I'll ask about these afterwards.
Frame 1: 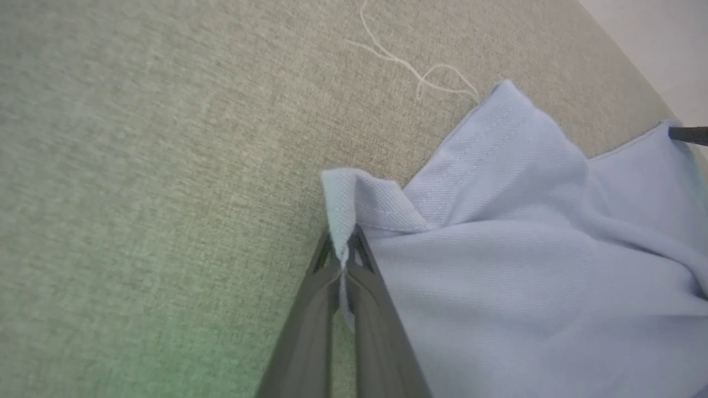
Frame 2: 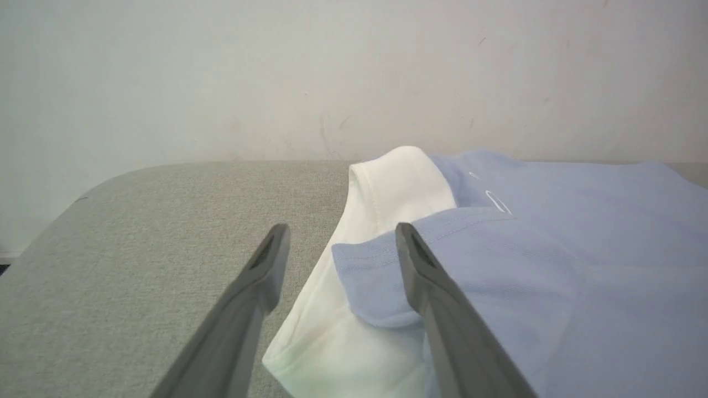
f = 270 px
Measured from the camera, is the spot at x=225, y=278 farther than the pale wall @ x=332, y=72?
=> No
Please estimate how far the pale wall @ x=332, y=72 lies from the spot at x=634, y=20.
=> 48.2 cm
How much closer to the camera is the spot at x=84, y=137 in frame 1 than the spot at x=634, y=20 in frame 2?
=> 32.0 cm
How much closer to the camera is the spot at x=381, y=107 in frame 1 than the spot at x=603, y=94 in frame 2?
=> 35.3 cm
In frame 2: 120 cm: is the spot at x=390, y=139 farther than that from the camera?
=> No
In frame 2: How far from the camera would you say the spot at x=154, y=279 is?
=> 20.5 cm
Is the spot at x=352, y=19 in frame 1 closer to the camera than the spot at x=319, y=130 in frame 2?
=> Yes
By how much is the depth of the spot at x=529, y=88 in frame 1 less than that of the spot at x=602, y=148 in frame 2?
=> 37.6 cm
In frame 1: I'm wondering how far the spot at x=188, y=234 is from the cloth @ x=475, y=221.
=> 11.6 cm
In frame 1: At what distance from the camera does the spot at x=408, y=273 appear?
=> 10.8 cm
